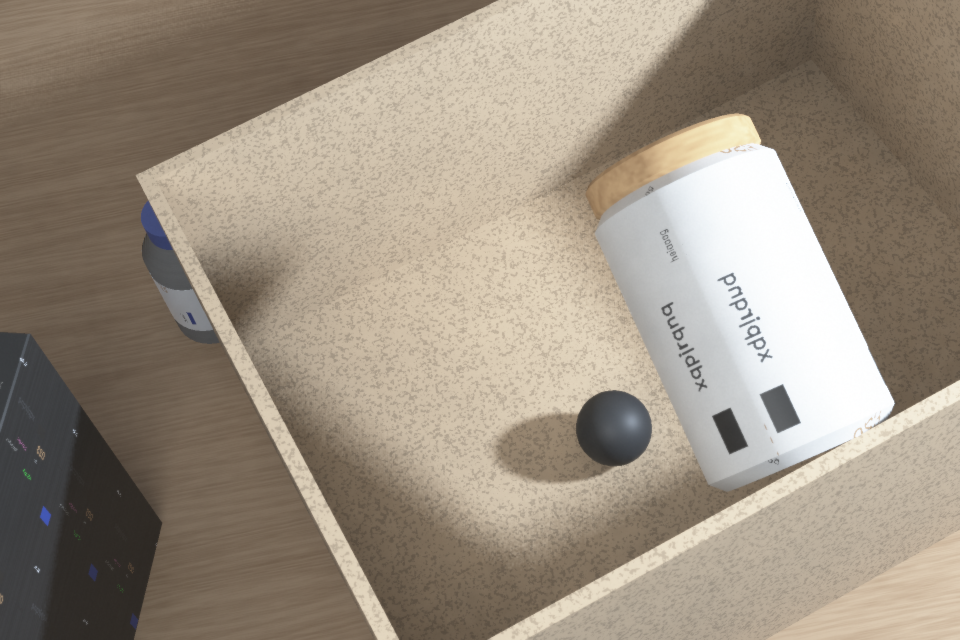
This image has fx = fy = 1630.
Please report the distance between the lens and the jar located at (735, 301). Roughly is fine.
676mm
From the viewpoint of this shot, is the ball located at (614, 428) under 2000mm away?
yes
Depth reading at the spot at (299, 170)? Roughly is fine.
834mm
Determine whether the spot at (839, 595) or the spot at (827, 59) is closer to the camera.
the spot at (839, 595)
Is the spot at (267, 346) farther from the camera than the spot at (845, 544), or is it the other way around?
the spot at (267, 346)
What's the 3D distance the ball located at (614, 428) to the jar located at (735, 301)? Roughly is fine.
175mm
